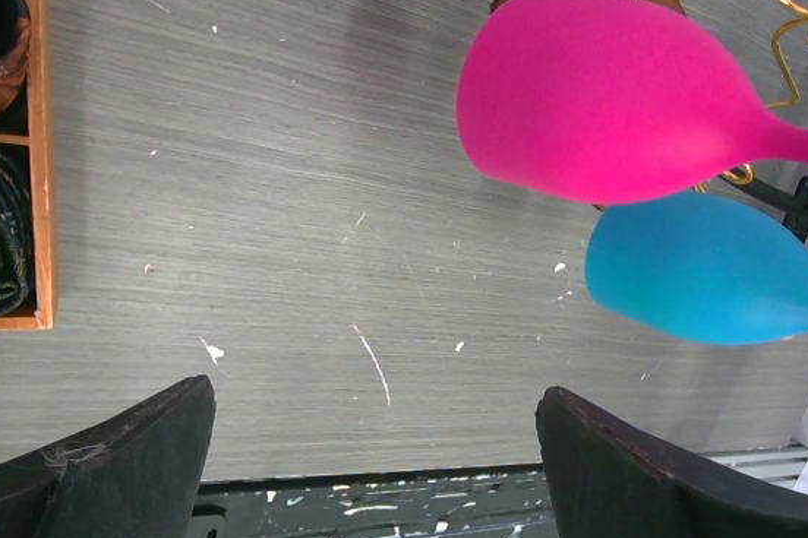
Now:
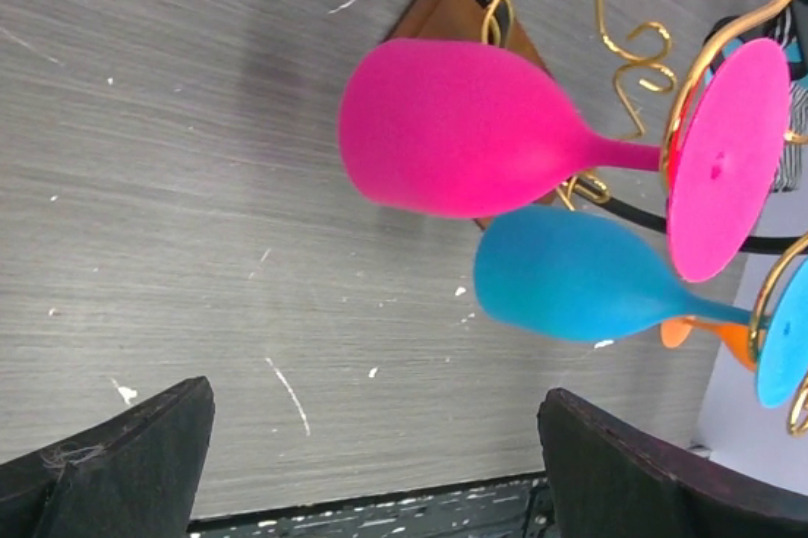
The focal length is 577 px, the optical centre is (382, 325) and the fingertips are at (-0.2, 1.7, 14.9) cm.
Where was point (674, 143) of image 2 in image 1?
out of view
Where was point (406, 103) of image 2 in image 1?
[542, 68]
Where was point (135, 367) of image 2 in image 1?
[223, 327]
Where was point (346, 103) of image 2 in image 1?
[468, 62]
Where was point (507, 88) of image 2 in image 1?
[671, 57]
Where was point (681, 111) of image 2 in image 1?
out of view
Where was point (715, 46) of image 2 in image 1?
out of view
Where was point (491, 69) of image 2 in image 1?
[649, 31]
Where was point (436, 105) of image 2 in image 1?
[579, 73]
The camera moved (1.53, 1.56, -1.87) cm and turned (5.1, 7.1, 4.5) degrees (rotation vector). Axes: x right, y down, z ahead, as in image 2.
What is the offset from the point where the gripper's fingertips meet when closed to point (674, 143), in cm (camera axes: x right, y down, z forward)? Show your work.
Match in image 1: out of view, so can't triangulate
Depth by eye ≈ 16.6 cm
Right of the camera = (x - centre x) × depth / focal length = (674 - 382) × 16.6 / 577 = 8.4 cm
Down from the camera = (y - centre y) × depth / focal length = (143 - 325) × 16.6 / 577 = -5.2 cm
From the fingertips = (right, down, depth) - fingertips = (8.4, -5.2, 16.6) - (-0.2, 1.7, 14.9) = (8.6, -6.9, 1.7) cm
Would closing now pinch that exact spot? no
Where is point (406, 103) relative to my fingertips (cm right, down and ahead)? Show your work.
Match in image 1: (542, 68)
Lens distortion: small
Corrected for the turn = (542, 68) rotated by (-5.1, -7.1, -4.5) degrees = (446, 124)
Shift in x = 446 - 406 = 40 px
Pixels from centre = 446 - 382 = 64 px
Depth = (focal length × move right - pixels from centre × move ahead) / shift = (577 × 1.53 - 64 × (-1.87)) / 40 = (882.81 - (-119.68)) / 40 = 1002.49 / 40 = 25.1 cm
Right of the camera = (x - centre x) × depth / focal length = (406 - 382) × 25.1 / 577 = 1.0 cm
Down from the camera = (y - centre y) × depth / focal length = (103 - 325) × 25.1 / 577 = -9.7 cm
From the fingertips = (right, down, depth) - fingertips = (1.0, -9.7, 25.1) - (-0.2, 1.7, 14.9) = (1.2, -11.4, 10.2) cm
Would closing now pinch that exact spot? no
